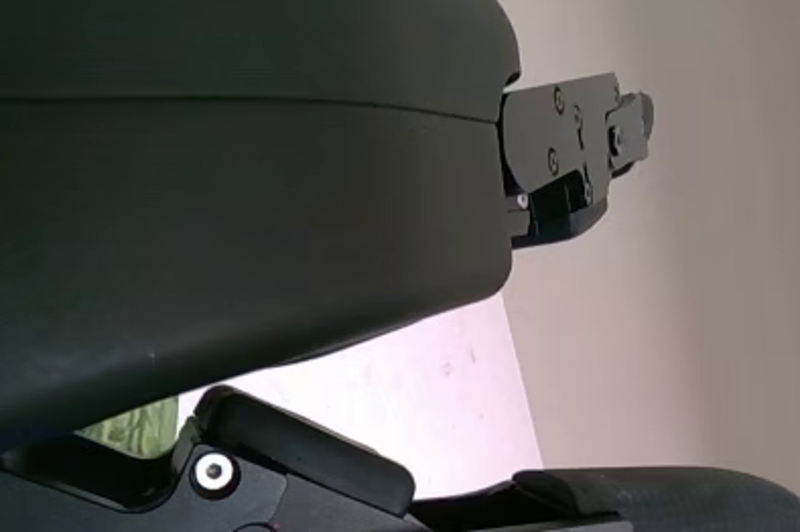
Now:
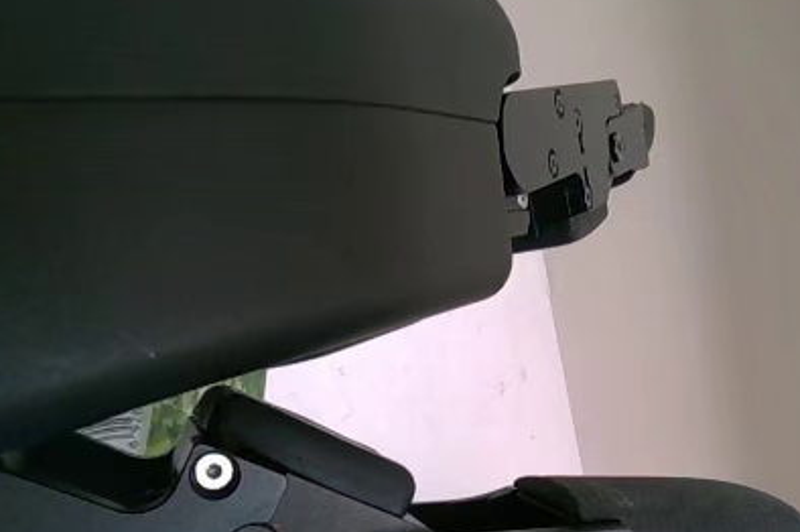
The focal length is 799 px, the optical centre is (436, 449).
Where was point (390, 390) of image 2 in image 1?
[327, 379]
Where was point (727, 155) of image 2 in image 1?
[671, 125]
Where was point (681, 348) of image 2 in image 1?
[632, 321]
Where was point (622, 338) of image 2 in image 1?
[574, 313]
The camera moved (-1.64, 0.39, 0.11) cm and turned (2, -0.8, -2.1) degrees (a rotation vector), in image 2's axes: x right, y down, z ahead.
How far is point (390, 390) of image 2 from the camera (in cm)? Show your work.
Same point in image 1: (327, 379)
Lens distortion: small
Corrected for the turn = (327, 379) rotated by (-2, 0.8, 2.1) degrees = (341, 403)
Disparity in x = 341 − 390 = -49 px
Pixels from centre = 341 − 436 = -95 px
Depth = (focal length × move right − pixels from centre × move ahead) / disparity = (799 × (-1.64) − (-95) × 0.11) / (-49) = (-1310.36 − (-10.45)) / (-49) = -1299.91 / (-49) = 26.5 cm
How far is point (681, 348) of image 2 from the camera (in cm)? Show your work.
Same point in image 1: (632, 321)
Lens distortion: small
Corrected for the turn = (632, 321) rotated by (-2, 0.8, 2.1) degrees = (647, 356)
Disparity in x = 647 − 681 = -34 px
Pixels from centre = 647 − 436 = 211 px
Depth = (focal length × move right − pixels from centre × move ahead) / disparity = (799 × (-1.64) − 211 × 0.11) / (-34) = (-1310.36 − 23.21) / (-34) = -1333.57 / (-34) = 39.2 cm
